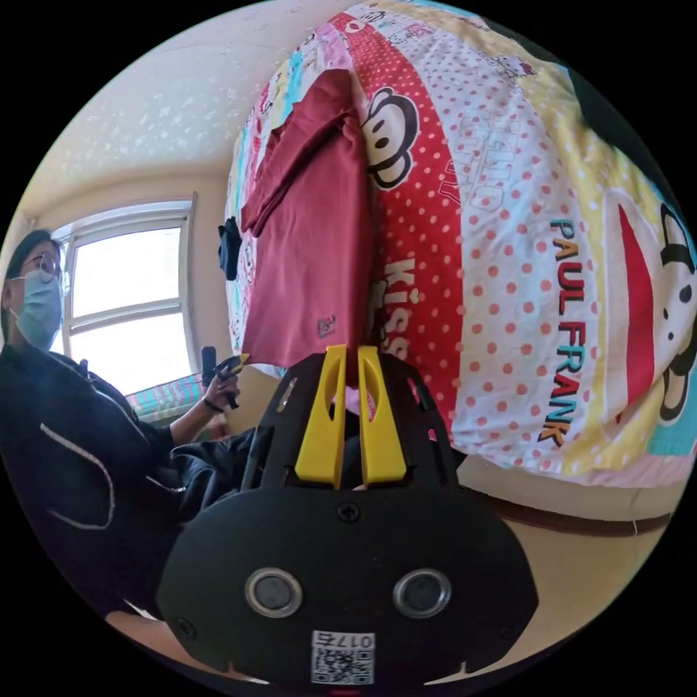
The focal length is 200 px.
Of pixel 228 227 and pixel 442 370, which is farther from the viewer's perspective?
pixel 228 227

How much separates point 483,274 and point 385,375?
0.115 metres

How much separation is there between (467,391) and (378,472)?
0.122m

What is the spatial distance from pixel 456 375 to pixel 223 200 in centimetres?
203.1

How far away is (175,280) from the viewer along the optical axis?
4.170 feet

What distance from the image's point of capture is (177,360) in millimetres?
1383

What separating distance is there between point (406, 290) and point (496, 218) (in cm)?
10.4

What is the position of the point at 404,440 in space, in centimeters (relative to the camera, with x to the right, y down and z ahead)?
(2.1, 3.1, 6.8)

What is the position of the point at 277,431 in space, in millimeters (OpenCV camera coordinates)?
(-27, 29, 71)

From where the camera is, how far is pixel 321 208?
269mm

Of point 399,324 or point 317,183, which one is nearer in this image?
point 399,324

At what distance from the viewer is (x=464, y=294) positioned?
0.460 feet

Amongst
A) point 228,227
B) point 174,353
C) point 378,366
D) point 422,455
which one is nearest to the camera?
point 422,455

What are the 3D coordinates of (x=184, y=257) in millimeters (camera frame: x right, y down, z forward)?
(-1348, -809, 1232)

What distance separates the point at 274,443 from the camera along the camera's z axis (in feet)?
0.221

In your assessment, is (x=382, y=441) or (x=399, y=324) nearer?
(x=382, y=441)

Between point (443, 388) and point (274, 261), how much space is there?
439 millimetres

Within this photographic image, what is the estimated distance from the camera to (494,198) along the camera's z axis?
10.4 cm

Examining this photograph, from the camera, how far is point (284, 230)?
38.3 centimetres

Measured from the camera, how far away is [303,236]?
321 millimetres

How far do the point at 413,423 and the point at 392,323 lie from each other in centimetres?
14.1

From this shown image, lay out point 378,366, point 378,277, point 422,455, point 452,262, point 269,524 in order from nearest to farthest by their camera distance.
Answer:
point 269,524 < point 422,455 < point 378,366 < point 452,262 < point 378,277

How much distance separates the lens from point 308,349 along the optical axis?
0.314 meters
